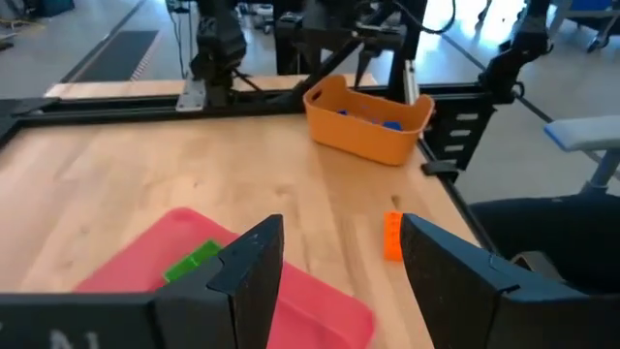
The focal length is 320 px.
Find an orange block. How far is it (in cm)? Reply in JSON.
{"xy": [392, 252], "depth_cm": 38.6}
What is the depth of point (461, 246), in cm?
7.8
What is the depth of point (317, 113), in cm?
51.6
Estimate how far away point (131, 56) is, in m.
2.895
